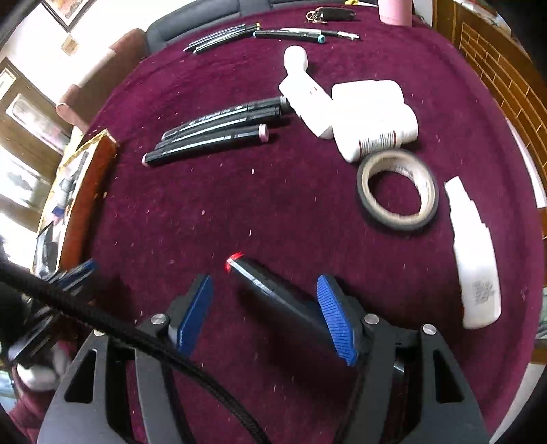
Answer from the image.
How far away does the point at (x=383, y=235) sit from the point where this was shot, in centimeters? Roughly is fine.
12 centimeters

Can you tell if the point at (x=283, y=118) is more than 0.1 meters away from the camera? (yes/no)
yes

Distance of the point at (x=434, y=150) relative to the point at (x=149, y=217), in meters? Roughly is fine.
0.28 meters

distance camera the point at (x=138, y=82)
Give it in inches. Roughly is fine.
16 inches

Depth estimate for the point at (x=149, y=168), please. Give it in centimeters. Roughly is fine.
23 centimeters

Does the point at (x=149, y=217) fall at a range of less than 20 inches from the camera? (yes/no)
yes

